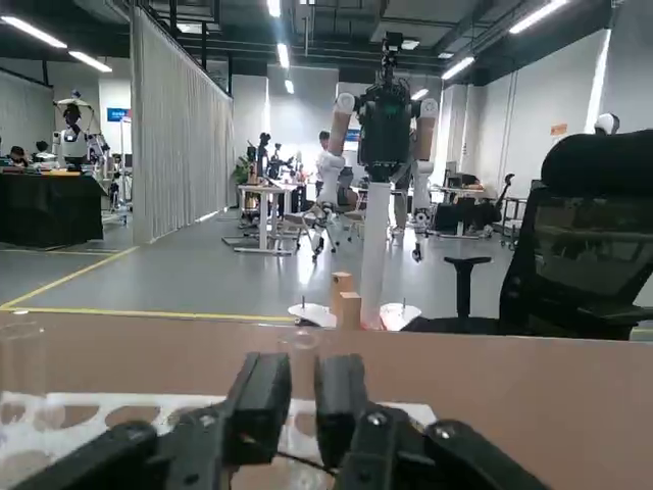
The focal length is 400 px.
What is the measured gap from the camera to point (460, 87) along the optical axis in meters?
6.734

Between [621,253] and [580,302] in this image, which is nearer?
[621,253]

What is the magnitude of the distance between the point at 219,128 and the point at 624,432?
7541 mm

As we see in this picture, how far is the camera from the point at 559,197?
142.5 centimetres

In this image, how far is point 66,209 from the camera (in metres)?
4.087

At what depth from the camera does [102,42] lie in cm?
652.8

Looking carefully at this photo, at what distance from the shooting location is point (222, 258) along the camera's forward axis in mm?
4135

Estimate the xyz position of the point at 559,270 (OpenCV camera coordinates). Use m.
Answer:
(0.818, 0.074, 1.395)

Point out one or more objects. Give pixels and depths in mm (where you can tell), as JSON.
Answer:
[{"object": "rack", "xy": [102, 419], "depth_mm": 176}, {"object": "thin clear test tube", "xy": [304, 352]}]

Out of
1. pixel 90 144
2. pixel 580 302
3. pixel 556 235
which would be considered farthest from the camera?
pixel 90 144

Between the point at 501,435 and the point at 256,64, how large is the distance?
7.387 m

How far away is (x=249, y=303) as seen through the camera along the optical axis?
9.488ft

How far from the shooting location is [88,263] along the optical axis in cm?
363.7

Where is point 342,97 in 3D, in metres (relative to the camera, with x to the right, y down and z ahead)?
(0.061, -0.738, 1.916)

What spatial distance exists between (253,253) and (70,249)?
1.894 metres

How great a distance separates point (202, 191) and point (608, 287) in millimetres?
6296

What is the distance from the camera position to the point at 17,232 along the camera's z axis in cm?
395.9

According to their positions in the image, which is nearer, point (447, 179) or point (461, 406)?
point (461, 406)
